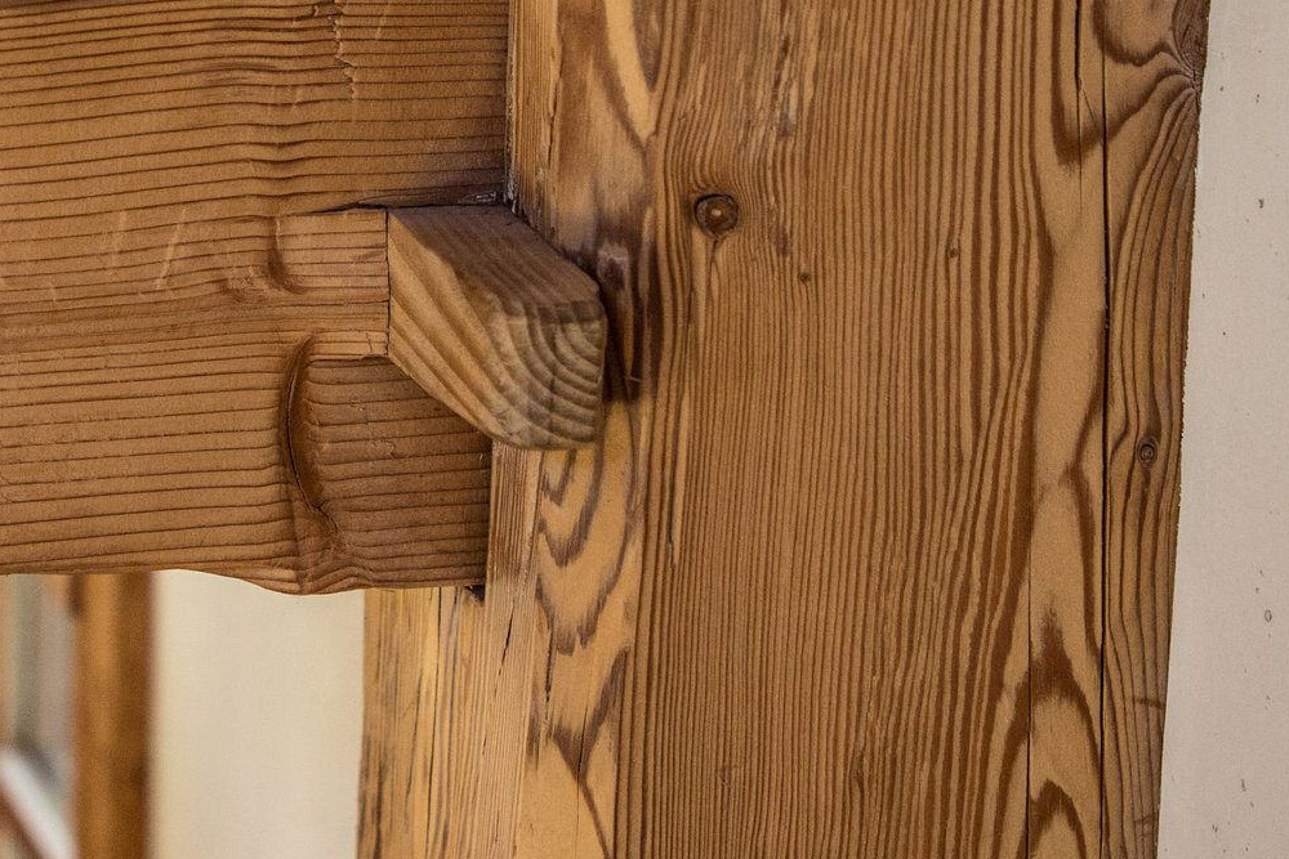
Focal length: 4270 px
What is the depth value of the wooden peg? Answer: 1.22 m
